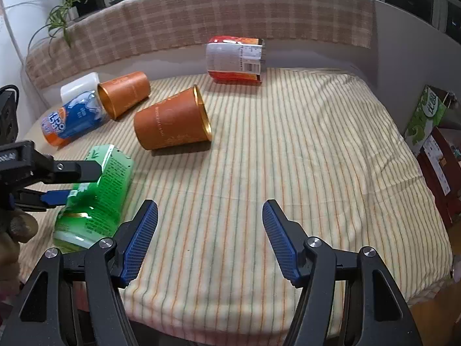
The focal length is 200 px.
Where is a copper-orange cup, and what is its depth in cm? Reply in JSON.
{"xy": [178, 120], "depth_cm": 21.5}
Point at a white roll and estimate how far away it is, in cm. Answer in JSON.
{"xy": [88, 82], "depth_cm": 35.6}
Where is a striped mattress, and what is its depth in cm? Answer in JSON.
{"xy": [309, 141], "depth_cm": 22.9}
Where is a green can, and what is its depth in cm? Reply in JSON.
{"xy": [92, 214], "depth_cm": 14.2}
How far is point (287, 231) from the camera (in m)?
0.083
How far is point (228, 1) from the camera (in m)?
0.293
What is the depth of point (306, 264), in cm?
6.4
